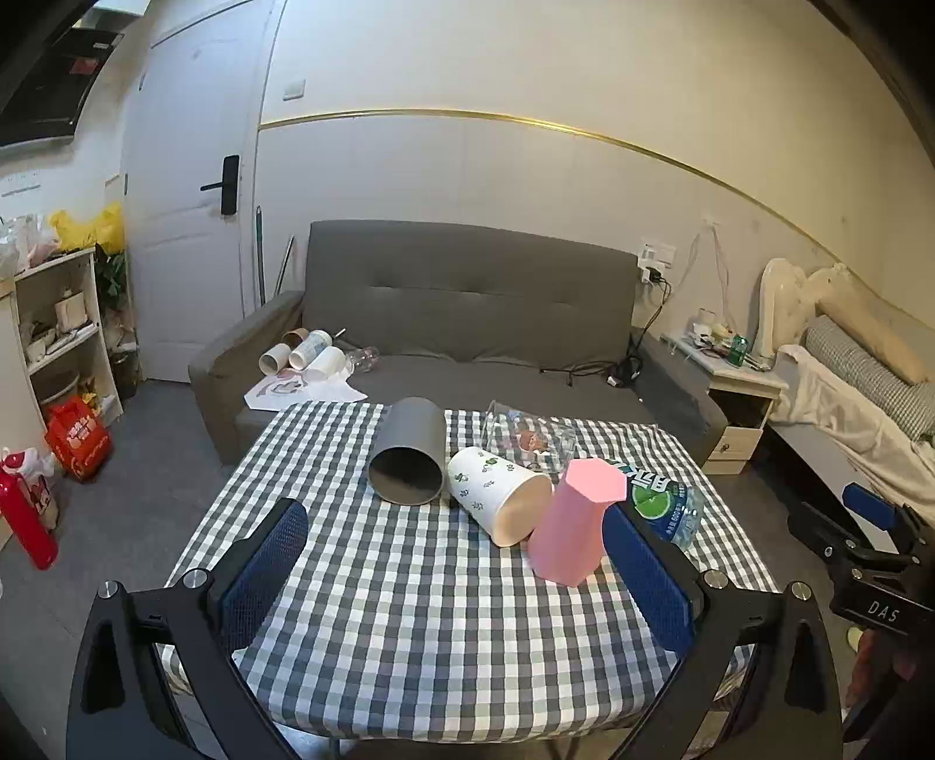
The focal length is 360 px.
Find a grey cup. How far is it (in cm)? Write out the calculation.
Location: (391, 463)
Endpoints: (402, 504), (413, 397)
Size in the image = √((413 - 402)² + (504 - 397)²) = 108 px
Physical size ≈ 11.3 cm
Distance from the camera = focal length × physical size / size in the image = 360 × 11.3 / 108 = 37.7 cm
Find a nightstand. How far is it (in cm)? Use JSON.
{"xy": [738, 386], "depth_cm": 99.5}
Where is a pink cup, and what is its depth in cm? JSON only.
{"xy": [566, 545], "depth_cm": 24.9}
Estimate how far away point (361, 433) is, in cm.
43.8
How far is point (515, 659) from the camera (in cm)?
20.5
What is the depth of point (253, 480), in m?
0.334
